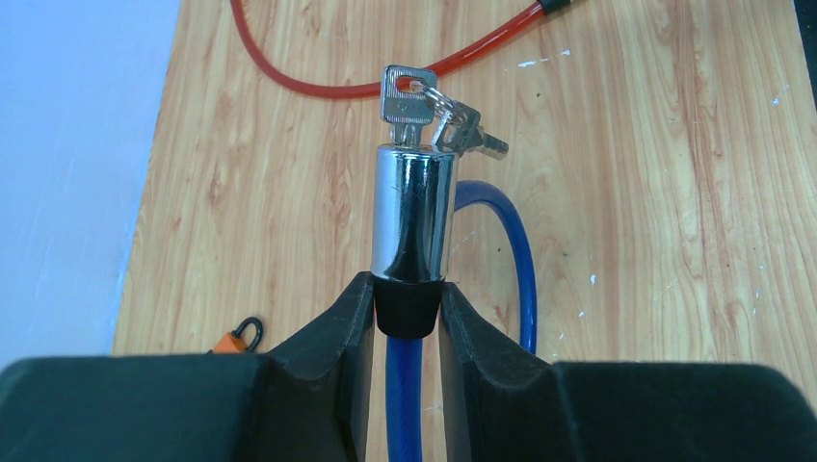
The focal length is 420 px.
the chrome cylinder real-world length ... 0.039 meters
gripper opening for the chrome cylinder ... 0.023 meters
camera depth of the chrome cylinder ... 0.116 meters
